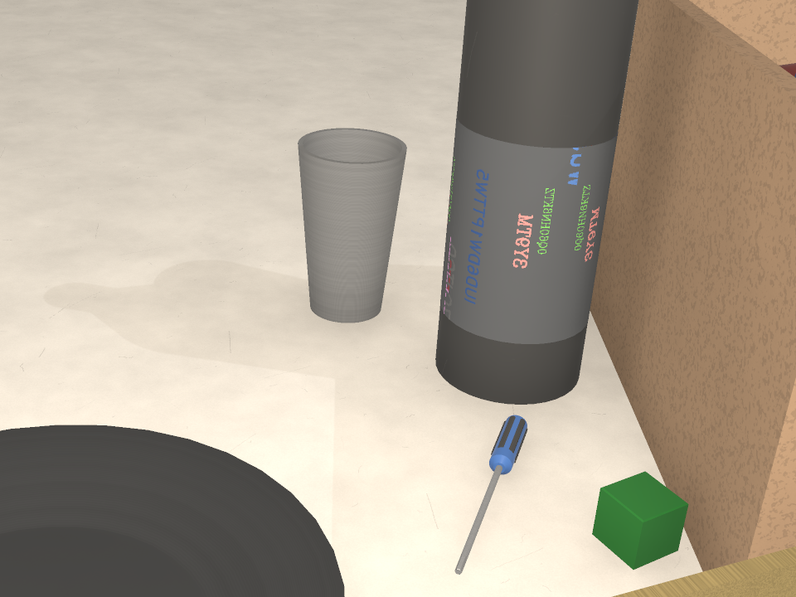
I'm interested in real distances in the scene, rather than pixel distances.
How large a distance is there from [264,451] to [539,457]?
14.6 cm

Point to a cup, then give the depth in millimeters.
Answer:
(349, 218), 652 millimeters

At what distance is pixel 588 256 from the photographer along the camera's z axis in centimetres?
59.1

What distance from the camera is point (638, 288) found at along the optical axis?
2.025ft

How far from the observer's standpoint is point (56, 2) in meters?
1.466

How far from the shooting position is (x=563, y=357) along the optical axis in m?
0.613

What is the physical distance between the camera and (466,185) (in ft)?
1.897

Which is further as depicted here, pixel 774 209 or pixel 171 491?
pixel 171 491

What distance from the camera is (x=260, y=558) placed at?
467 mm

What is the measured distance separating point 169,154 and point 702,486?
2.003 ft

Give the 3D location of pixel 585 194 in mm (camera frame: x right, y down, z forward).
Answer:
(99, -55, 566)

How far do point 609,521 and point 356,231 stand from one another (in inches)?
9.73

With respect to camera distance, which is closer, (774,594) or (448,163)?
(774,594)

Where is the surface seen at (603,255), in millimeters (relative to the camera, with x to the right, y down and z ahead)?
(134, -28, 699)

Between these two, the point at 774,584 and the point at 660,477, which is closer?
the point at 774,584

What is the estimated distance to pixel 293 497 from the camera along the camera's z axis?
19.25 inches

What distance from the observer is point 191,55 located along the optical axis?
4.135 ft

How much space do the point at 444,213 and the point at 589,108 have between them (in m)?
0.334
